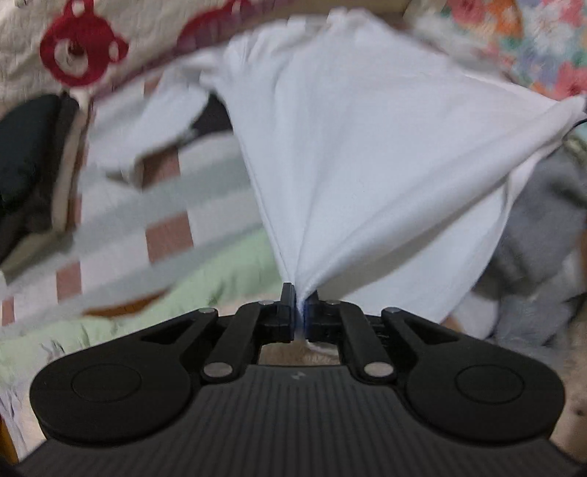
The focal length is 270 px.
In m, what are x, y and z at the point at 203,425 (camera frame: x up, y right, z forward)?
(-0.039, -0.019, 0.042)

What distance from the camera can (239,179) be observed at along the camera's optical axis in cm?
34.6

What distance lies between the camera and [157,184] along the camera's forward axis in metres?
0.354

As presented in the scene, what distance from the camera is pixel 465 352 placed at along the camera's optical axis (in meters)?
0.061

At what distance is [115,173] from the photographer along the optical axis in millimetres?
346

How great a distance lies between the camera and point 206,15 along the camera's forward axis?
45.2cm

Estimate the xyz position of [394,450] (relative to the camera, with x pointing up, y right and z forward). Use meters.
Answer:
(-0.040, 0.018, 0.036)

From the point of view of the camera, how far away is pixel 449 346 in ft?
0.210

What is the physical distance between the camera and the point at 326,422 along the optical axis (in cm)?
4.5

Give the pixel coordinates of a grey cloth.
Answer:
(542, 238)

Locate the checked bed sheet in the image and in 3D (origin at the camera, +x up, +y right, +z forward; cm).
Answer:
(120,209), at (3.0, -25.7, 34.0)

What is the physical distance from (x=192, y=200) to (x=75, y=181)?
0.280 metres

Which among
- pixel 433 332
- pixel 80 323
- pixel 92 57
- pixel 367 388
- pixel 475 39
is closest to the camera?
pixel 367 388

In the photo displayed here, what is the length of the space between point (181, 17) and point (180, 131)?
1.084 feet

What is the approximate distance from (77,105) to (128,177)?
0.354 m

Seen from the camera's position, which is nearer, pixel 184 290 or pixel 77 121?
pixel 184 290

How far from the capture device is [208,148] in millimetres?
375

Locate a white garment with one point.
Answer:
(359, 153)

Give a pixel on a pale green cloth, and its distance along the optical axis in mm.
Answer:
(205, 282), 281 mm

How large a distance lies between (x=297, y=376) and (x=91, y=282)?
36.7 cm

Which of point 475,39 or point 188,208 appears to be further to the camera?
point 475,39
